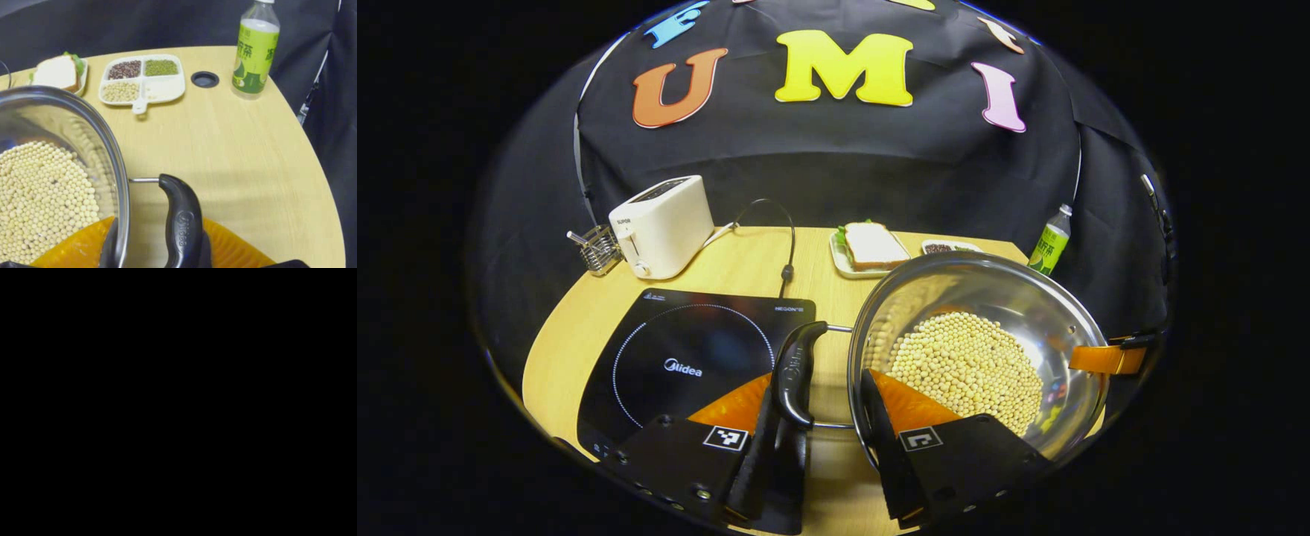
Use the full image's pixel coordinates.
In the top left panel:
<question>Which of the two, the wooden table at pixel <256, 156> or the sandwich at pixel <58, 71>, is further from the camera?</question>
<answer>sandwich</answer>
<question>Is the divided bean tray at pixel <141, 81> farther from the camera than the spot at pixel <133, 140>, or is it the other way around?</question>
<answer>divided bean tray at pixel <141, 81></answer>
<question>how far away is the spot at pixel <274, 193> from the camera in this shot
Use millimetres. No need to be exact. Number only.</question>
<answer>271</answer>
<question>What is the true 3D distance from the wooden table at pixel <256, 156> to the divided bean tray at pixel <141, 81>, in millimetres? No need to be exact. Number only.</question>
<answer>257</answer>
